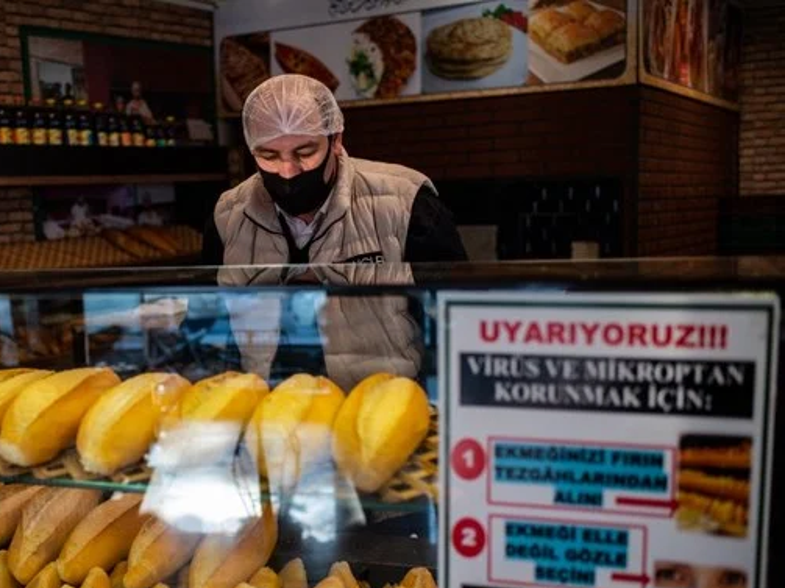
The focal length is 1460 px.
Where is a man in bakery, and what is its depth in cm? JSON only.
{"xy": [322, 194], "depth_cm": 320.9}
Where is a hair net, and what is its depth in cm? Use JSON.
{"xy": [289, 109], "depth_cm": 318.9}
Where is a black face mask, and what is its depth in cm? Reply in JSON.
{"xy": [300, 187], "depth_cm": 317.8}
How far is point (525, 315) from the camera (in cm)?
187.9
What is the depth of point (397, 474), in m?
2.023
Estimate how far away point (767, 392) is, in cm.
182.8
